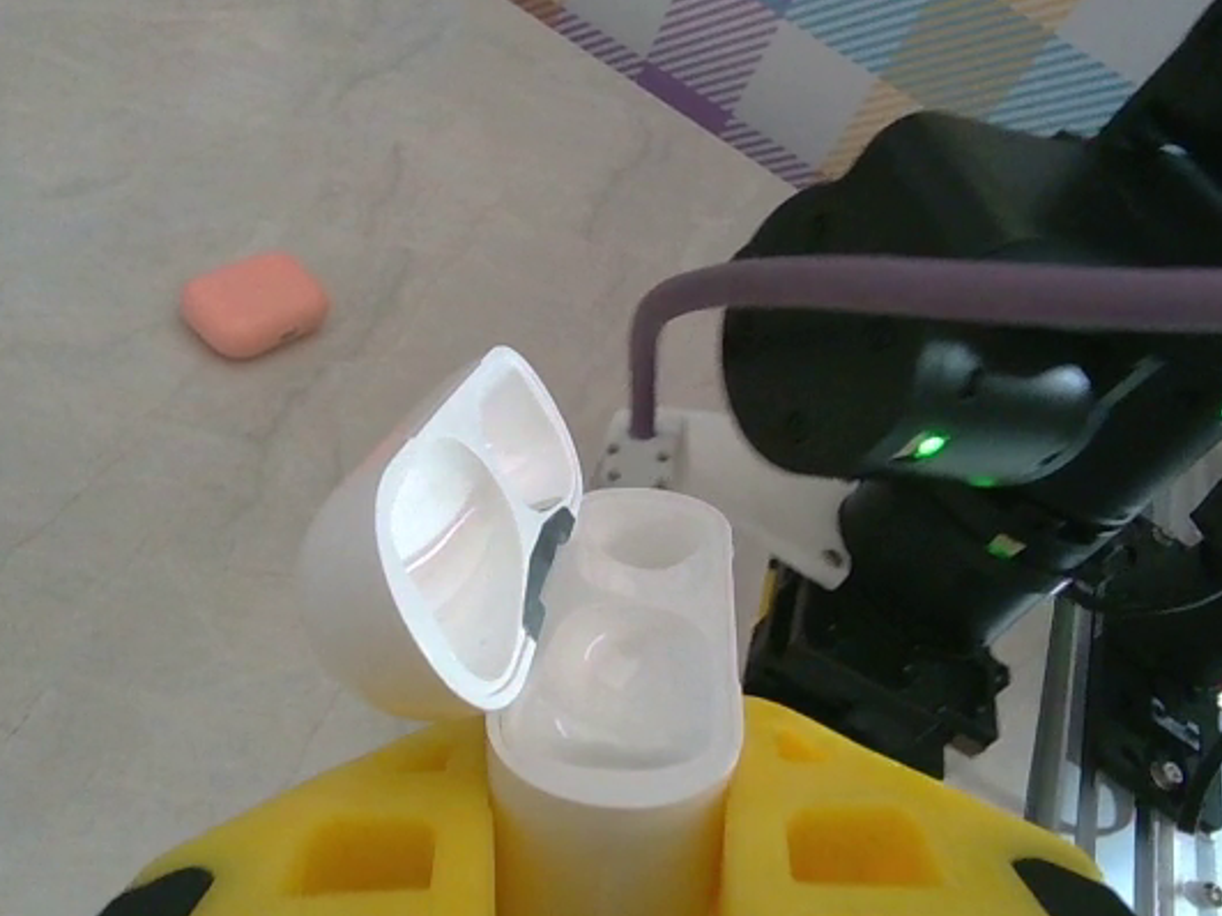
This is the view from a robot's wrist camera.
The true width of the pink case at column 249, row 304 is 2.4 inches.
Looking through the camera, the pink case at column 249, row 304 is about 15.4 inches away.
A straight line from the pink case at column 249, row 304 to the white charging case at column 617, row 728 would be 14.2 inches long.
